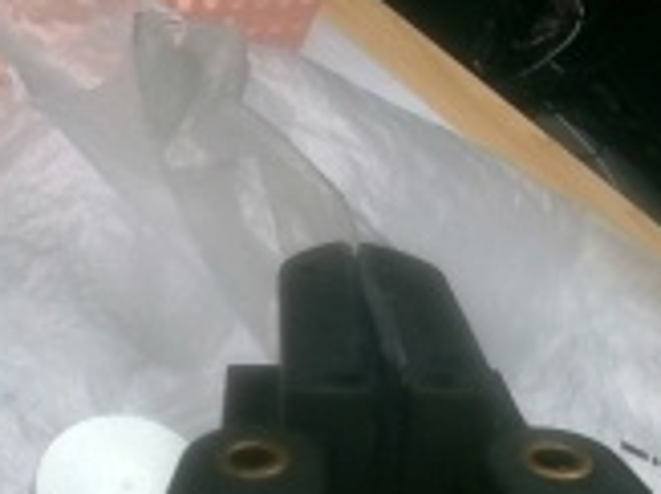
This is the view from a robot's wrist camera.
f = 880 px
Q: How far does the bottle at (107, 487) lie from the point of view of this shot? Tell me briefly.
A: Somewhere near 0.19 meters.
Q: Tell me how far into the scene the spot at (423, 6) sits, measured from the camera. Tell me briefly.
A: Approximately 1.60 meters.
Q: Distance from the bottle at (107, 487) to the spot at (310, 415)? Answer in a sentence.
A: It comes to 0.12 meters.
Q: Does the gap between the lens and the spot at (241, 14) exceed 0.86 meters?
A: No
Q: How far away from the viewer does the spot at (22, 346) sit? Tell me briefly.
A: Estimated at 0.28 meters.
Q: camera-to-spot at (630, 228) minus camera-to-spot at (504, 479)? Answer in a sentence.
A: I'd say 0.43 meters.
